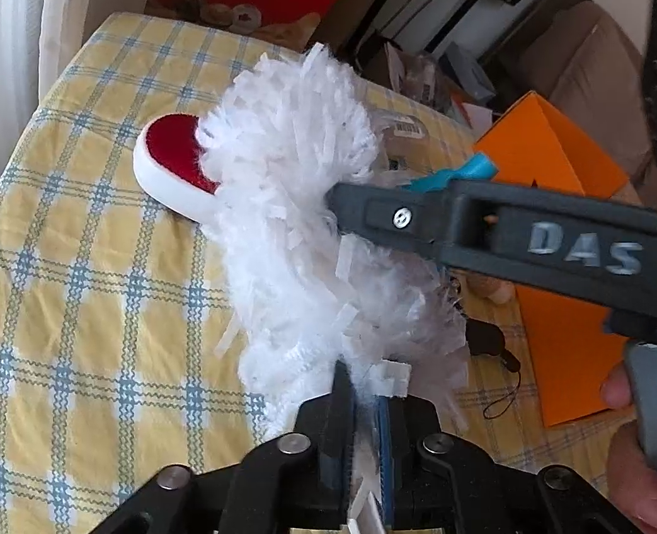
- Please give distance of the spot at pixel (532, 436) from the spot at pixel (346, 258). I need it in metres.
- 0.206 m
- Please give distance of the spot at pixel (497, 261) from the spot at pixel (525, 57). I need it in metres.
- 1.185 m
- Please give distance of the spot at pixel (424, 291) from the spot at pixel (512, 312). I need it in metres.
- 0.190 m
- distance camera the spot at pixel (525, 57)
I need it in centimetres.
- 92.2 cm
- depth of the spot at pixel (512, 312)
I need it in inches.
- 10.8 in
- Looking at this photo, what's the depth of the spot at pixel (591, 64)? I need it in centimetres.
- 76.1 cm
